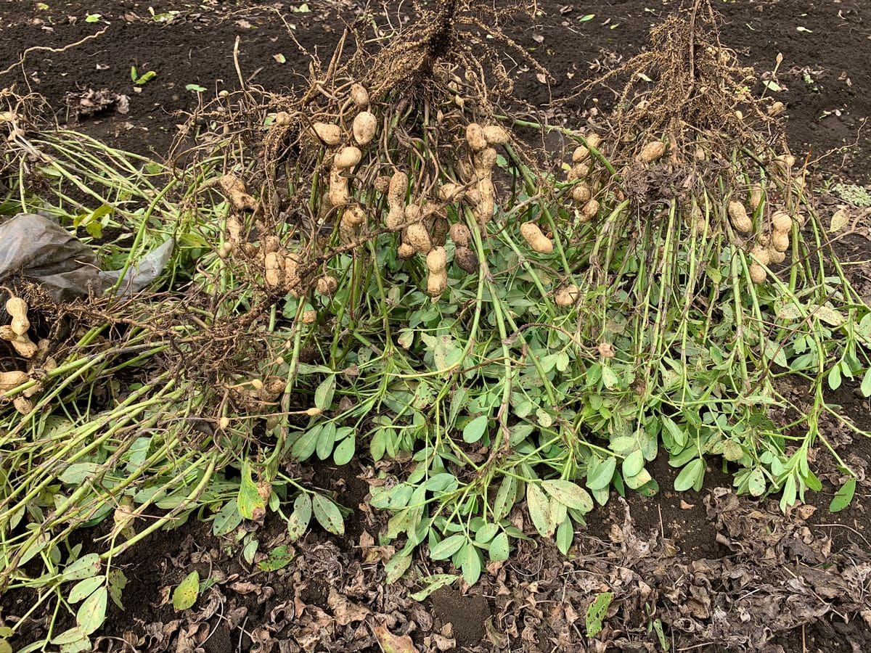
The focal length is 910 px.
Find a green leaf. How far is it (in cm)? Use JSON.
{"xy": [249, 495], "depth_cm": 84.7}
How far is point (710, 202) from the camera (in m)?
0.927
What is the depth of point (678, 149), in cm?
89.8
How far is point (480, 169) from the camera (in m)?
0.877
